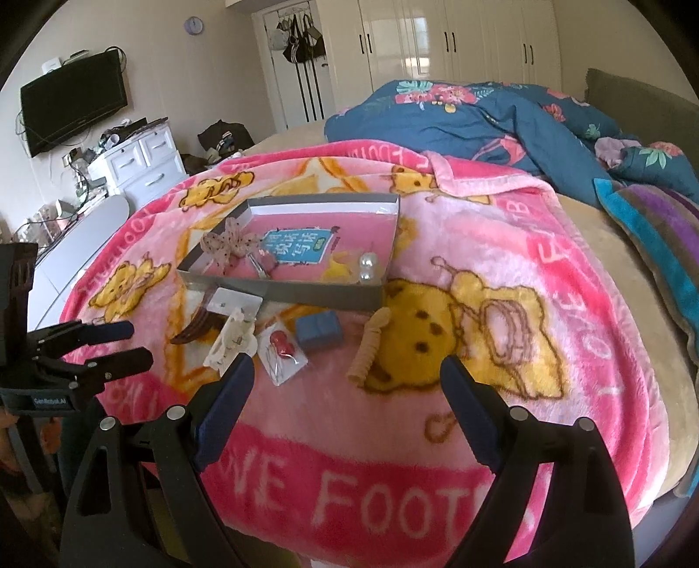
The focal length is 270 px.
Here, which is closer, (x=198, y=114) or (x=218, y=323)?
(x=218, y=323)

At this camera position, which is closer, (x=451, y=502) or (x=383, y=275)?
(x=451, y=502)

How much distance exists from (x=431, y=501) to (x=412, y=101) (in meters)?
0.751

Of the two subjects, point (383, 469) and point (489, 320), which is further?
point (489, 320)

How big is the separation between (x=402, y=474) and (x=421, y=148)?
613 mm

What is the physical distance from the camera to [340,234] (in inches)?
16.18

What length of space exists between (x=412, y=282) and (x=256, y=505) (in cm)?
28.7

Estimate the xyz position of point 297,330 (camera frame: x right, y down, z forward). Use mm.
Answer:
(-48, 42, 254)

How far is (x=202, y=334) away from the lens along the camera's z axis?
0.939 feet

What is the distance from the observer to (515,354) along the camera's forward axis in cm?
21.4

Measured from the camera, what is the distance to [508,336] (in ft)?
0.752

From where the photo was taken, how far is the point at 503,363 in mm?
211

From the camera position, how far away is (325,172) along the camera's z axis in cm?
61.7

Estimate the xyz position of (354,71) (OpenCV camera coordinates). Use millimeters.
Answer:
(67, -2094, 1990)

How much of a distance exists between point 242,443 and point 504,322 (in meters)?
0.277

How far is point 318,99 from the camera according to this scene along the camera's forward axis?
274.5 cm

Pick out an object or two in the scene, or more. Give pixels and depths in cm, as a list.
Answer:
- blue box (318,330): 25.1 cm
- beige spiral clip (370,350): 23.8 cm

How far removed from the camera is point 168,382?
0.793 feet
